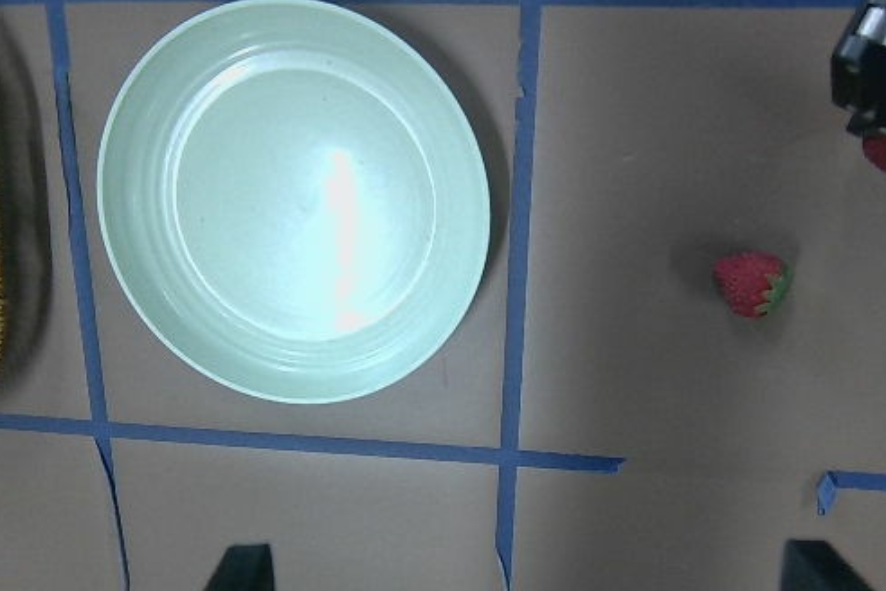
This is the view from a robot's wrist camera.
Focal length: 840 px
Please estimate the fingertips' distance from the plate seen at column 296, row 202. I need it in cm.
30.6 centimetres
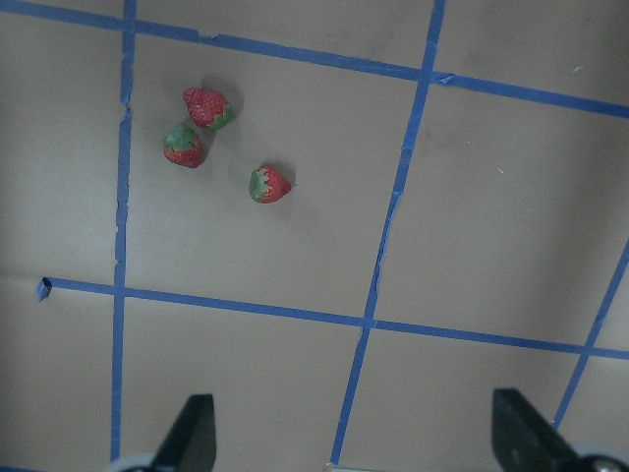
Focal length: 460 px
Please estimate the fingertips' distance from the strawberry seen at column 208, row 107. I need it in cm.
26.9 centimetres
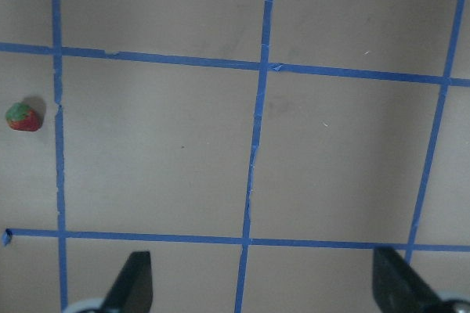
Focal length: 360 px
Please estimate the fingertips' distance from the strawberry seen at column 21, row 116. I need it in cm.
35.7 centimetres
